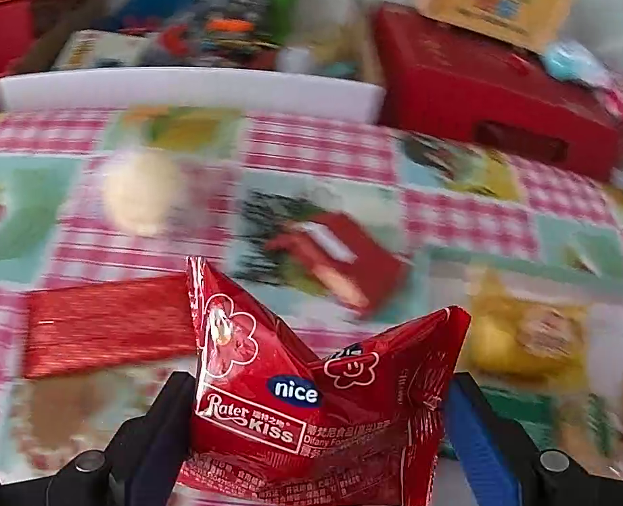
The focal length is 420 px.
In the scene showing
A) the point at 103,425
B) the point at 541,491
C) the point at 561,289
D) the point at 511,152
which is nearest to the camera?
the point at 541,491

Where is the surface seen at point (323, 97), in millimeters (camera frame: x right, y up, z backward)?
(11, 143, -363)

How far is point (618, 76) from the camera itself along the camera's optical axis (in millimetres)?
490

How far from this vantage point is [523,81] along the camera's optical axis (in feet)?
1.442

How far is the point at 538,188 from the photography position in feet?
1.147

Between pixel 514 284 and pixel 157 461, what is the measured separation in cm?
26.6

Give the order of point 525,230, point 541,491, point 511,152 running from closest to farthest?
point 541,491 → point 525,230 → point 511,152

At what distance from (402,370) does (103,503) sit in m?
0.074

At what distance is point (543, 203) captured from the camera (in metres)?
0.339

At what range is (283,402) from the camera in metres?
0.088

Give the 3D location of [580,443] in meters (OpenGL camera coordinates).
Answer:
(0.145, -0.101, -0.173)

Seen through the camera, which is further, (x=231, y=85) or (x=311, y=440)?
(x=231, y=85)

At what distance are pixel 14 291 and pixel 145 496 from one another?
0.748ft

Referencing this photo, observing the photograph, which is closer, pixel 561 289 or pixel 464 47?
pixel 561 289

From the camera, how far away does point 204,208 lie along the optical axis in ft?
0.928

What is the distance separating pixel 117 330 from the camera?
211 mm

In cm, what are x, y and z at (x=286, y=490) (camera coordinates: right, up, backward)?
(-0.7, -6.1, -9.5)

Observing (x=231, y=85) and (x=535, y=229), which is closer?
(x=535, y=229)

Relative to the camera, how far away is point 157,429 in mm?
80

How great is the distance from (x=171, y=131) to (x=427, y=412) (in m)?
0.291

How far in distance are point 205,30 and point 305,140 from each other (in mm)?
290

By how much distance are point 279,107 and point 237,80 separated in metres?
0.046

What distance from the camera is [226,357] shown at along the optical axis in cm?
9.3
